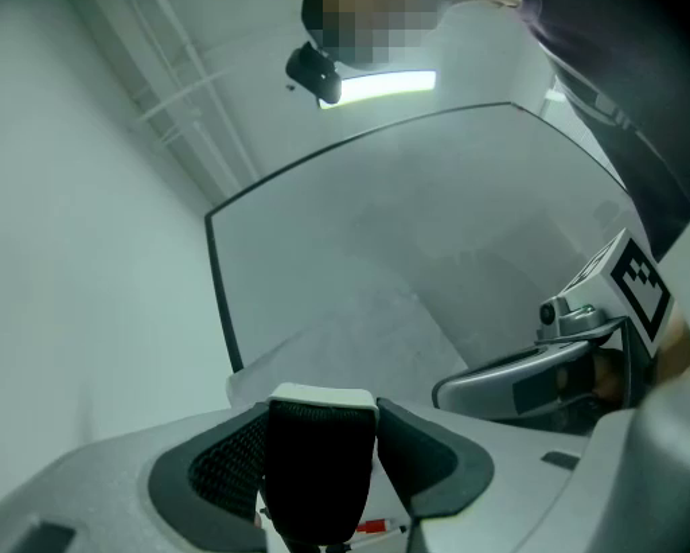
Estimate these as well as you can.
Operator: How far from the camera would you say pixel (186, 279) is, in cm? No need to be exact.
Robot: about 97 centimeters
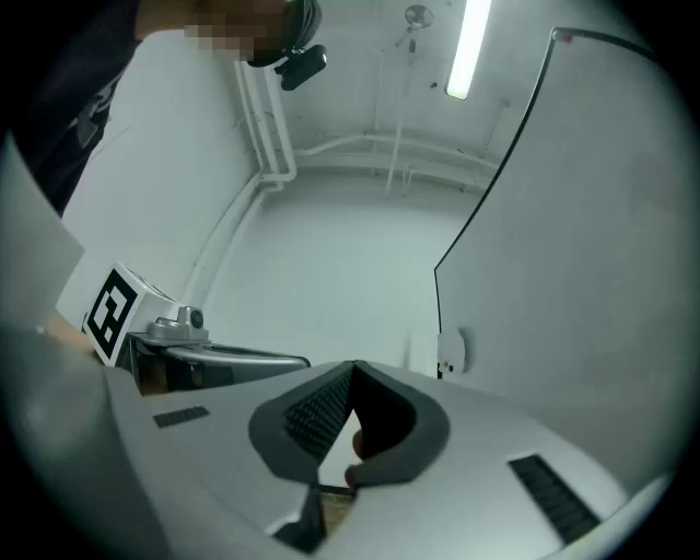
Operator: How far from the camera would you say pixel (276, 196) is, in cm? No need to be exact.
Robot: about 205 centimeters
